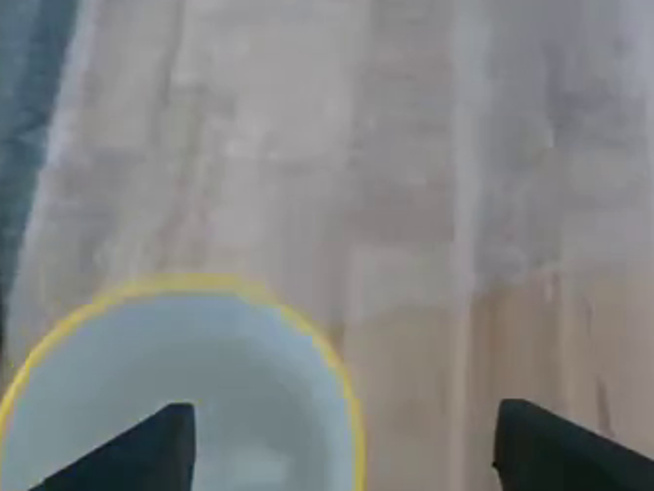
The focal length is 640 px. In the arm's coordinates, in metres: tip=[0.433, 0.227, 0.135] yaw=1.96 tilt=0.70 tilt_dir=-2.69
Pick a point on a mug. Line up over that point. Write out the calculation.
Mug: pixel (272, 401)
Going straight down, the gripper lands at: (337, 448)
Offset right in the picture: about -0.016 m
Offset up in the picture: about 0.012 m
Picture right, in the arm's axes = (cos(yaw), sin(yaw)) = (cos(1.96), sin(1.96)) = (-0.379, 0.925)
Picture up, in the arm's axes = (-sin(yaw), cos(yaw)) = (-0.925, -0.379)
Move = offset right * picture right + offset up * picture up = -0.016 * (-0.379, 0.925) + 0.012 * (-0.925, -0.379) = (-0.005, -0.019) m
Target = tip + move = (0.433, 0.227) + (-0.005, -0.019) = (0.428, 0.208) m
Length of the move = sqrt((-0.005)^2 + (-0.019)^2) = 0.01965 m
Already lined up (within 0.02 m)? 0.01965 < 0.02, so yes
